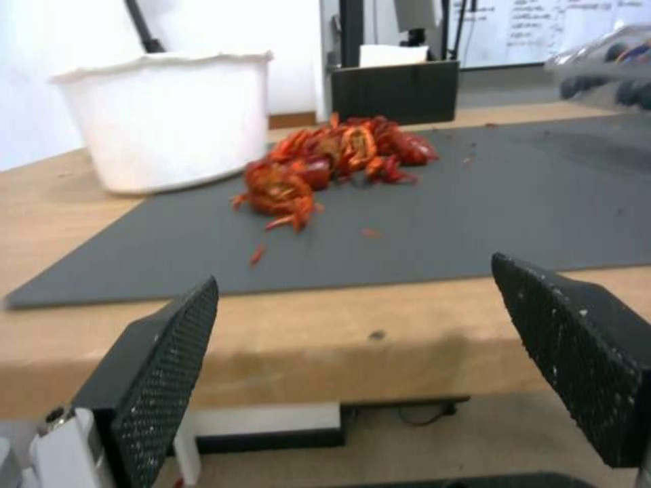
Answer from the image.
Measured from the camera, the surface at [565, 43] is 2.315 m away.
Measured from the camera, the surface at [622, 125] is 0.442 m away.
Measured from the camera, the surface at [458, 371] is 0.132 m away.
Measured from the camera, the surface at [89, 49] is 0.701 m away.
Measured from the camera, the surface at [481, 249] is 0.183 m away.
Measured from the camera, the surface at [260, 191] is 0.248 m away.
